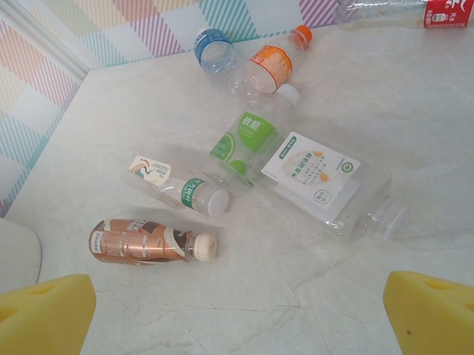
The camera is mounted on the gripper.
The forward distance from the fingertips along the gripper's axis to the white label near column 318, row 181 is 19.7 centimeters.
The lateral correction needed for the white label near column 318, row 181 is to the right.
